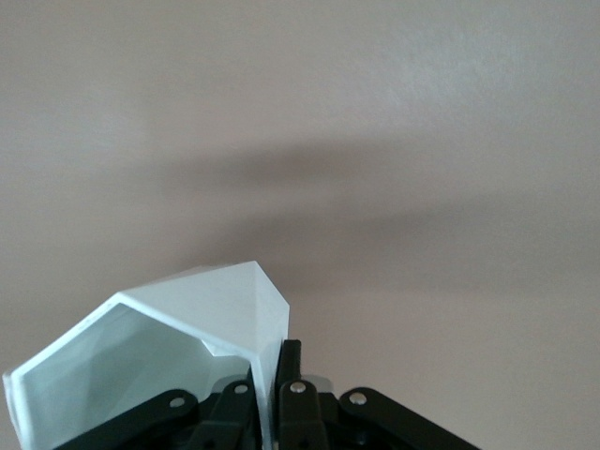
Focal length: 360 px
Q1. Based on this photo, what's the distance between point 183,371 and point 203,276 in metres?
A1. 0.046

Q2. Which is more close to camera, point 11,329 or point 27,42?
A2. point 27,42

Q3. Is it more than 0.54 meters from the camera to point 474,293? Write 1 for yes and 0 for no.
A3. 0

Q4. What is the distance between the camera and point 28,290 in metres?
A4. 0.363

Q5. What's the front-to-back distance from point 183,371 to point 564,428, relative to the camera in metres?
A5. 0.143

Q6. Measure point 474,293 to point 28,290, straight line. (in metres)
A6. 0.423

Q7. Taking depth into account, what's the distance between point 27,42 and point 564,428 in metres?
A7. 0.554

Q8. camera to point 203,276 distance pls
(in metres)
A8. 0.166

